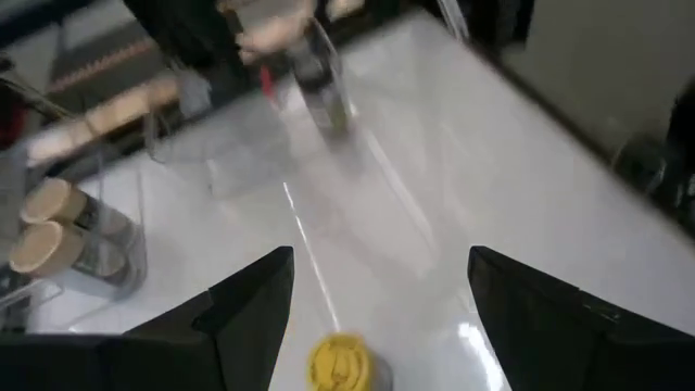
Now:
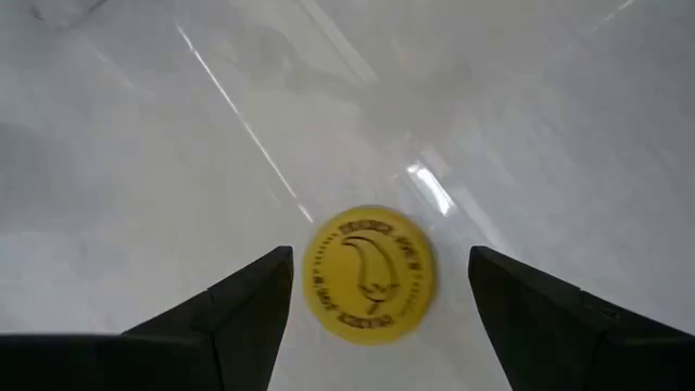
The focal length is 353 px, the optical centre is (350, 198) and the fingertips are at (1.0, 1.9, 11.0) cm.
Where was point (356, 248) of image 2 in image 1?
[334, 353]
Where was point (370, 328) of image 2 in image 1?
out of view
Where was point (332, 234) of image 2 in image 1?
[325, 343]
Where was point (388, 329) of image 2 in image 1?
out of view
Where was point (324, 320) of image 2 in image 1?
[310, 390]
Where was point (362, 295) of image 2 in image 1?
[331, 378]
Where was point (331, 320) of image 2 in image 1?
[314, 390]
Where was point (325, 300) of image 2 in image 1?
[313, 377]
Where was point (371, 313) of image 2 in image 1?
[333, 389]
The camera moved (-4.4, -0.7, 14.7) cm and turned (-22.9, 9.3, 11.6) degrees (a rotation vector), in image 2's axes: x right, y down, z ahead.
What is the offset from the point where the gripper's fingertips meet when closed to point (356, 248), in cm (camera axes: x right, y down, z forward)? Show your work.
In image 1: (334, 353)
Lens distortion: small
Corrected for the turn = (334, 353) rotated by (22.9, -9.3, -11.6) degrees = (295, 210)
Shift in x = 295 - 356 = -61 px
Pixels from centre = 295 - 350 = -55 px
Depth = (focal length · move right - pixels from centre · move ahead) / shift = (353 · (-4.4) - (-55) · 14.7) / (-61) = (-1553.2 - (-808.5)) / (-61) = -744.7 / (-61) = 12.2 cm
Right of the camera = (x - centre x) · depth / focal length = (356 - 350) · 12.2 / 353 = 0.2 cm
Down from the camera = (y - centre y) · depth / focal length = (248 - 198) · 12.2 / 353 = 1.7 cm
From the fingertips = (right, down, depth) - fingertips = (0.2, 1.7, 12.2) - (1.0, 1.9, 11.0) = (-0.8, -0.2, 1.2) cm
Between the fingers? maybe
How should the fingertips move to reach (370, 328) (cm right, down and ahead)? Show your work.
In image 1: out of view, so can't triangulate
Depth ≈ 12.0 cm
Right of the camera = (x - centre x) · depth / focal length = (370 - 350) · 12.0 / 353 = 0.7 cm
Down from the camera = (y - centre y) · depth / focal length = (328 - 198) · 12.0 / 353 = 4.4 cm
From the fingertips = (right, down, depth) - fingertips = (0.7, 4.4, 12.0) - (1.0, 1.9, 11.0) = (-0.3, 2.5, 1.0) cm
Between the fingers? no
